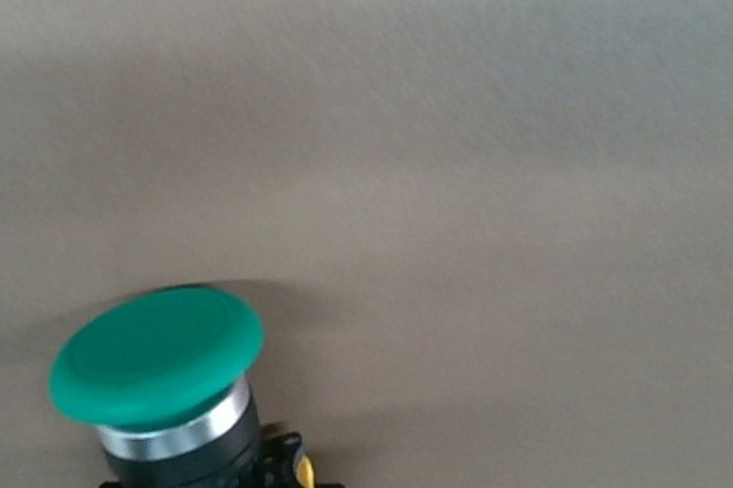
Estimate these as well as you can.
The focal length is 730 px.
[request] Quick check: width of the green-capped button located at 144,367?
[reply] 37 mm
